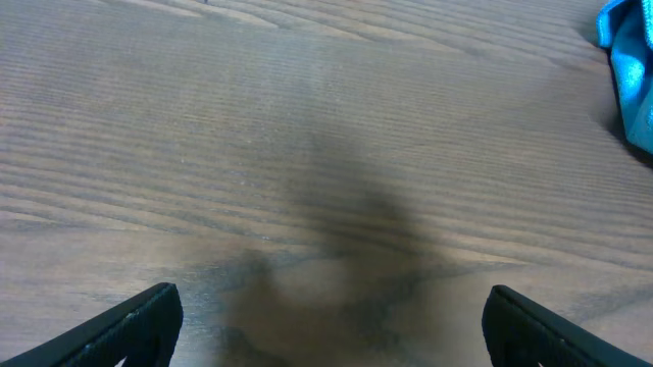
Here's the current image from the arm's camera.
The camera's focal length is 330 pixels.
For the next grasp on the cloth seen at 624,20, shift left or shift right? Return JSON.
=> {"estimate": "right"}
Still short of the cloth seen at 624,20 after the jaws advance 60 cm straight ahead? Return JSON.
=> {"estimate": false}
